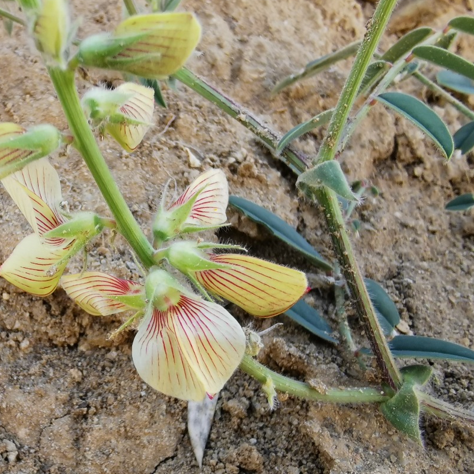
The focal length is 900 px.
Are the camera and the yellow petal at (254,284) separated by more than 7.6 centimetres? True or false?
True
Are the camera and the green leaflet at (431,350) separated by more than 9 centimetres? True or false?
True
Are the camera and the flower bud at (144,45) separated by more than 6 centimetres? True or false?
True
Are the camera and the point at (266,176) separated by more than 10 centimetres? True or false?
True
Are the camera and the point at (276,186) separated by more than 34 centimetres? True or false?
False
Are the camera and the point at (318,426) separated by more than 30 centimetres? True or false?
False
